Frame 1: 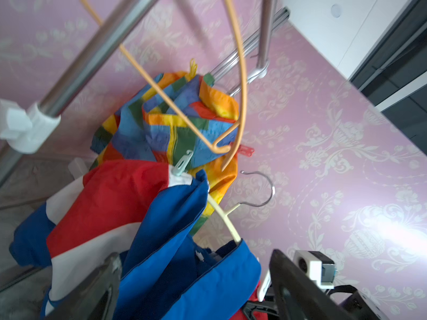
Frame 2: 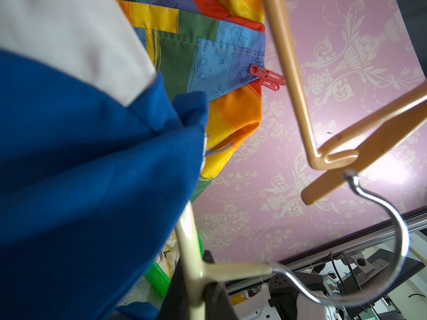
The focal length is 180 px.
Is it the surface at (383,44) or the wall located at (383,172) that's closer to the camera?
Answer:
The surface at (383,44) is closer to the camera.
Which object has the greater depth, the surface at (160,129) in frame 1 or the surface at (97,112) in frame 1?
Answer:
the surface at (97,112) in frame 1
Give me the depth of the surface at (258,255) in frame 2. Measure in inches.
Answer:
Roughly 30.6 inches from the viewpoint.
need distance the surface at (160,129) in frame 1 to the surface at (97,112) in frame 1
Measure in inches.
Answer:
Just about 12.1 inches.
